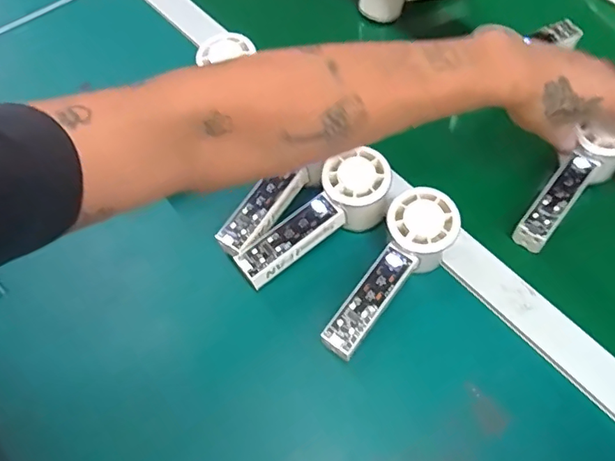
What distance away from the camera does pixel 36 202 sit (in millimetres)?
233

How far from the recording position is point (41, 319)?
0.449m

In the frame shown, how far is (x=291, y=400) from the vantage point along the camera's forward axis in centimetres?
47.9

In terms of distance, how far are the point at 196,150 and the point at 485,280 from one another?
0.277m

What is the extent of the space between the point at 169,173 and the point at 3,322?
263 millimetres

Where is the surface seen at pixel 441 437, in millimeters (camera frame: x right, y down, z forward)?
(115, 178, 422)

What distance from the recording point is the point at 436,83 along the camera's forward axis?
0.328 m

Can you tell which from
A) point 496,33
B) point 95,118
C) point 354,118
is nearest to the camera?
point 95,118

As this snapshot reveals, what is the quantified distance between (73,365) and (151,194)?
0.255m

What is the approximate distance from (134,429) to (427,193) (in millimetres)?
338

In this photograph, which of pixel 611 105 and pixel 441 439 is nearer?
pixel 611 105

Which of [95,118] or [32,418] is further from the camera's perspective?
[32,418]

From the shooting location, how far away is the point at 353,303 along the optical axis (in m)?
0.388

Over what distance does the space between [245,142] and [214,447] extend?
0.307 metres

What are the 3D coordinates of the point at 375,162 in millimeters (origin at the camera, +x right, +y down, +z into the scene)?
(58, -57, 425)

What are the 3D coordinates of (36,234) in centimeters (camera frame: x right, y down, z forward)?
(-13.0, 0.2, 25.0)

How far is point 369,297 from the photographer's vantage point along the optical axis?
0.390 metres

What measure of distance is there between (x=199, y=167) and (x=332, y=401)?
0.277 m

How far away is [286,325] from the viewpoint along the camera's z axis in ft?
1.599

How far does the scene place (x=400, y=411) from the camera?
0.446 m

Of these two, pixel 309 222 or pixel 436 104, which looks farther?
pixel 309 222

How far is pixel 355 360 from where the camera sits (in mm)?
474

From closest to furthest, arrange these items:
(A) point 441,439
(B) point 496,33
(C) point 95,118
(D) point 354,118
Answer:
(C) point 95,118
(D) point 354,118
(B) point 496,33
(A) point 441,439
